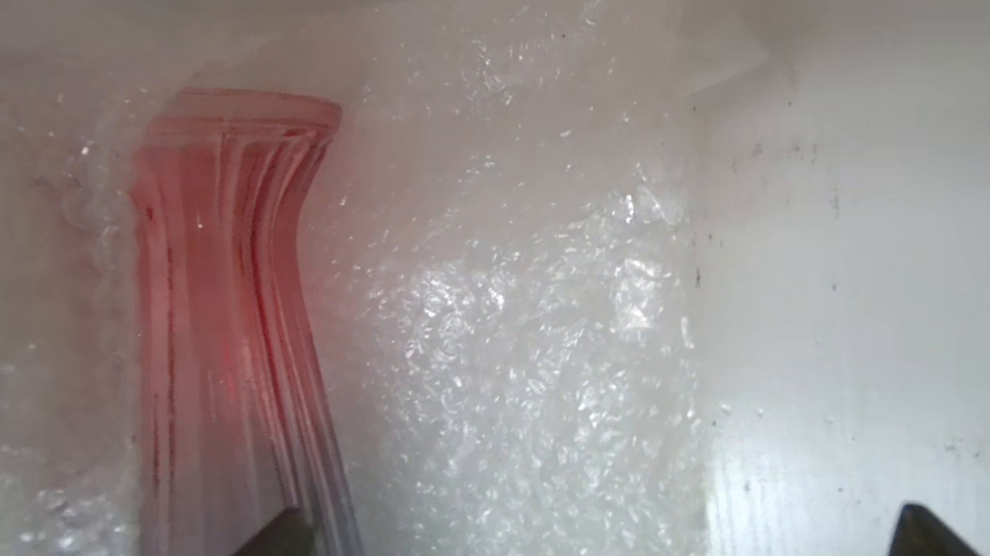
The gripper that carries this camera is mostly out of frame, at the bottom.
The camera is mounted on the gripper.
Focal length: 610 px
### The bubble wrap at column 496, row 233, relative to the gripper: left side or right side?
left

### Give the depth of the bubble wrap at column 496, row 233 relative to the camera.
22.2 cm

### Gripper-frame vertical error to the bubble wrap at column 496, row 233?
down: 2.1 cm

